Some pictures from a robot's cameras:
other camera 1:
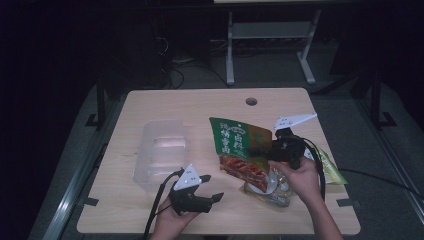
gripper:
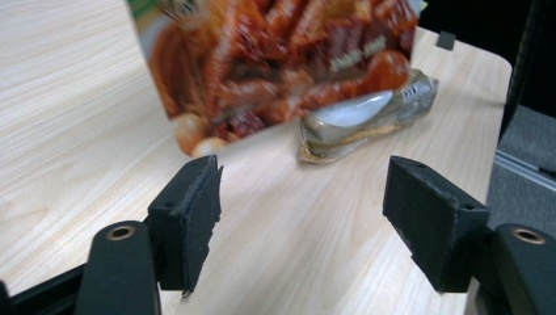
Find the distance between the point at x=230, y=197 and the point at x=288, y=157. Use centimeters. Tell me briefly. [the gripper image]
Estimated: 5.7 cm.

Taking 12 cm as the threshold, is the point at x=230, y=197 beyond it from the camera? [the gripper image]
yes

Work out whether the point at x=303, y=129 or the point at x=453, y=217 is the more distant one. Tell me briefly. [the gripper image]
The point at x=303, y=129.

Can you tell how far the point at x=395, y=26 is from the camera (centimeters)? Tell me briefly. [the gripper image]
About 19.8 cm from the camera.

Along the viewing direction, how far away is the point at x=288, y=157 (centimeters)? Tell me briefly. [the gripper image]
Estimated at 22.2 cm.

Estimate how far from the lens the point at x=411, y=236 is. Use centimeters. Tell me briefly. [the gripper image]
Depth: 8.8 cm.

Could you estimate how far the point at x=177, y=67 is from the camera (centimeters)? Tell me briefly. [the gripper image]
Around 14.8 cm.

